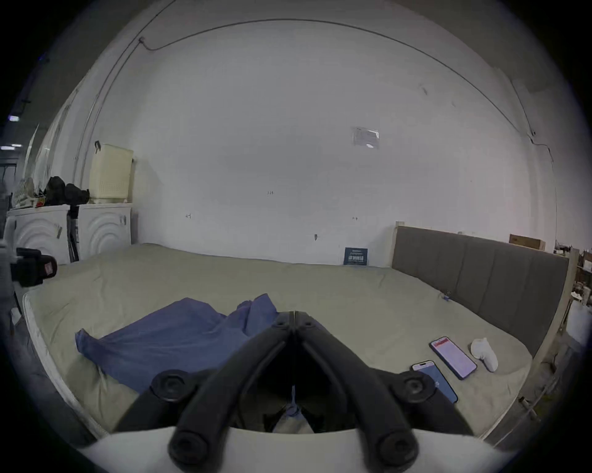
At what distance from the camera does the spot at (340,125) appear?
approximately 111.9 cm
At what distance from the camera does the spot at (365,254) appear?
approximately 123.5 cm
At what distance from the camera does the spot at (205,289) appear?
approximately 61.3 cm
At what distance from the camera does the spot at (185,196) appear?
approximately 115.9 cm
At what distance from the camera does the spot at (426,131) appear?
approximately 111.9 cm
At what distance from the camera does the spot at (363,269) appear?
approximately 105.3 cm
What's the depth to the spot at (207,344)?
approximately 32.7 cm
